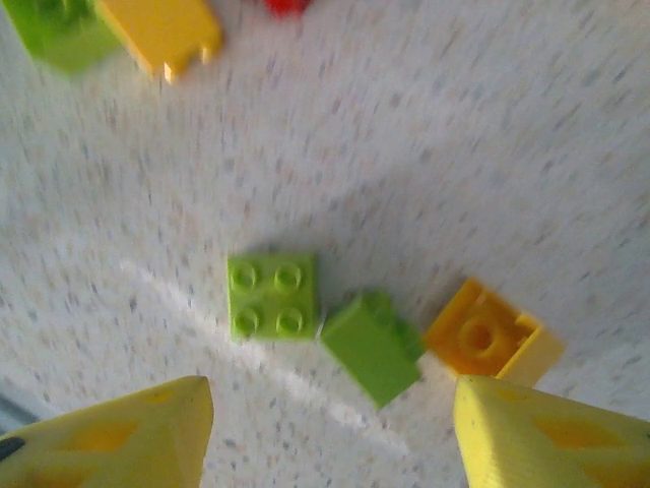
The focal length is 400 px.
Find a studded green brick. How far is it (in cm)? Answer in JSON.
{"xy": [271, 296], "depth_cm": 14.3}
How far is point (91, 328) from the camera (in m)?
0.173
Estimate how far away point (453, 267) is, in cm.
15.6
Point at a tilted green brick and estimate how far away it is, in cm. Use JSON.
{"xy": [374, 347], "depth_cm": 13.3}
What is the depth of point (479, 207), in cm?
15.3
